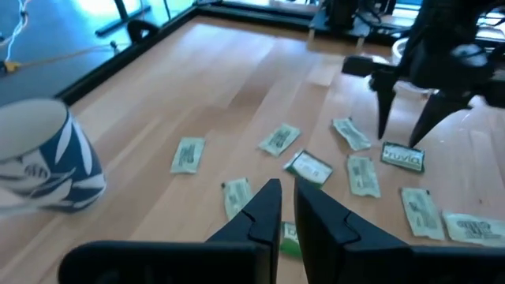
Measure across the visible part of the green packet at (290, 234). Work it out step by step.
True size: about 3.4 cm
Edge pixels: (290, 222), (290, 255)
Size in the image = 255 - 222 = 33 px
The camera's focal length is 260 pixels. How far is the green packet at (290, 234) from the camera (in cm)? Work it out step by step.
Distance = focal length * true size / size in the image = 260 * 3.4 / 33 = 26.8 cm
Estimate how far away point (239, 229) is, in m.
0.063
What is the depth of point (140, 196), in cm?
29.9
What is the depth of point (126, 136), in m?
0.366
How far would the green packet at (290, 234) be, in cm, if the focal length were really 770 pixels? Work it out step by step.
Distance = focal length * true size / size in the image = 770 * 3.4 / 33 = 79.3 cm
